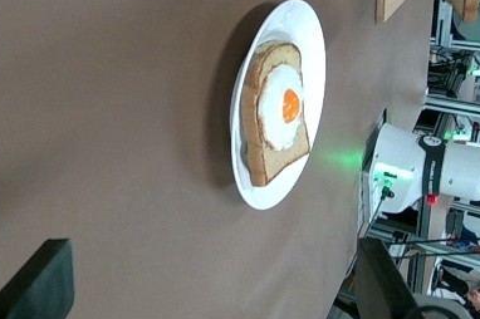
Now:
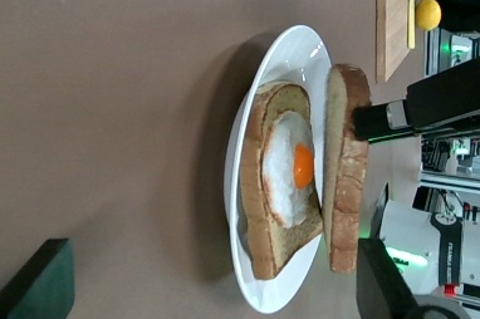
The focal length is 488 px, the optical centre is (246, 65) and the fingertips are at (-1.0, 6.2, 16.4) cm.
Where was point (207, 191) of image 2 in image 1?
[218, 124]
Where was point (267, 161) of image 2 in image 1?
[261, 104]
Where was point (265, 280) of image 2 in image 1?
[259, 187]
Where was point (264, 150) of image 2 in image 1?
[259, 95]
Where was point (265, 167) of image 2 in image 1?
[260, 108]
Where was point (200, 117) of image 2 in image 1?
[211, 72]
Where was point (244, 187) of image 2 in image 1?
[245, 122]
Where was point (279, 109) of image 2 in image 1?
[273, 64]
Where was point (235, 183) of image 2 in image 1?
[237, 119]
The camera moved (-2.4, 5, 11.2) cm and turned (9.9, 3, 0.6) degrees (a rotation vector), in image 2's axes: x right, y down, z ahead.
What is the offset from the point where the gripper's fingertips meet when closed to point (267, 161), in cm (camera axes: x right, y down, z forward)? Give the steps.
Match in image 1: (261, 104)
Lens distortion: small
With the camera's turn undone = (261, 104) rotated by (-9.9, -3, -0.6) degrees = (236, 191)
Shift in x = 236 - 267 = -31 px
Pixels from centre = 236 - 246 = -10 px
Depth = (focal length × move right - pixels from centre × move ahead) / shift = (488 × (-2.4) - (-10) × 11.2) / (-31) = (-1171.2 - (-112)) / (-31) = -1059.2 / (-31) = 34.2 cm
Right of the camera = (x - centre x) × depth / focal length = (267 - 246) × 34.2 / 488 = 1.5 cm
Down from the camera = (y - centre y) × depth / focal length = (161 - 65) × 34.2 / 488 = 6.7 cm
From the fingertips = (right, down, depth) - fingertips = (1.5, 6.7, 34.2) - (-1.0, 6.2, 16.4) = (2.5, 0.5, 17.8) cm
Between the fingers? no
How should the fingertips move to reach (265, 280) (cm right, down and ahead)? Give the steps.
Match in image 1: (259, 187)
Lens distortion: small
With the camera's turn undone = (259, 187) rotated by (-9.9, -3, -0.6) degrees = (235, 282)
Shift in x = 235 - 265 = -30 px
Pixels from centre = 235 - 246 = -11 px
Depth = (focal length × move right - pixels from centre × move ahead) / shift = (488 × (-2.4) - (-11) × 11.2) / (-30) = (-1171.2 - (-123.2)) / (-30) = -1048 / (-30) = 34.9 cm
Right of the camera = (x - centre x) × depth / focal length = (265 - 246) × 34.9 / 488 = 1.4 cm
Down from the camera = (y - centre y) × depth / focal length = (280 - 65) × 34.9 / 488 = 15.4 cm
From the fingertips = (right, down, depth) - fingertips = (1.4, 15.4, 34.9) - (-1.0, 6.2, 16.4) = (2.4, 9.2, 18.5) cm
Between the fingers? no
